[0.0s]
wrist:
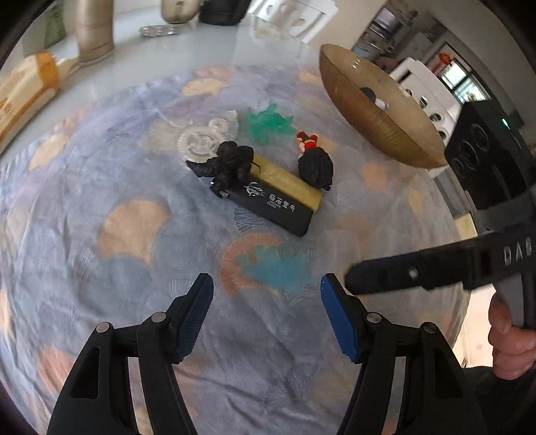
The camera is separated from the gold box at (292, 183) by 16.6 cm.
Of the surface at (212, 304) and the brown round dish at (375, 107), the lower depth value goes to the surface at (212, 304).
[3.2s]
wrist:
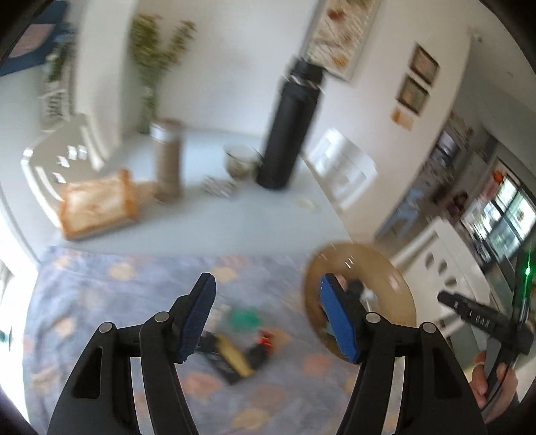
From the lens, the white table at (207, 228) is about 44.1 cm away.
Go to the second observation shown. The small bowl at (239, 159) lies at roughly 54.9 cm from the camera.
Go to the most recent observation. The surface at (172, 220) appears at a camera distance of 42.7 cm.
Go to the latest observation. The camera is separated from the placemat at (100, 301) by 24.6 cm.
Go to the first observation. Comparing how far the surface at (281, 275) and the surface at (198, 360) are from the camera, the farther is the surface at (281, 275).
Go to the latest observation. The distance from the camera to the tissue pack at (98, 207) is 31.2 cm.
